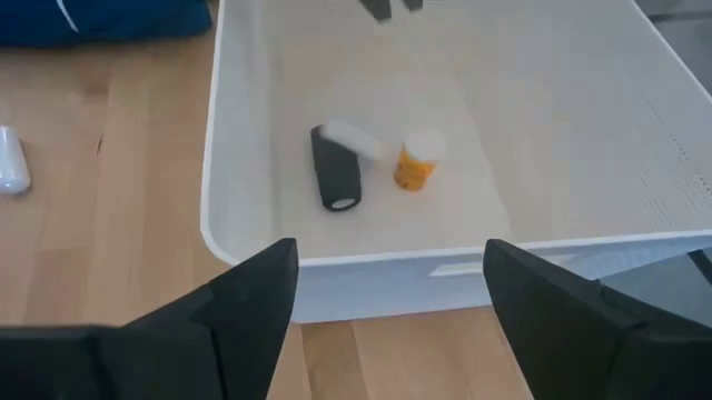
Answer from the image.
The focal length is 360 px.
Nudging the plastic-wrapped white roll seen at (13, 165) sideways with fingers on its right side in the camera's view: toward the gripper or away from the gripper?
away from the gripper

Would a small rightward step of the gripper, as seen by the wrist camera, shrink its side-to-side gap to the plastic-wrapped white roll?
no

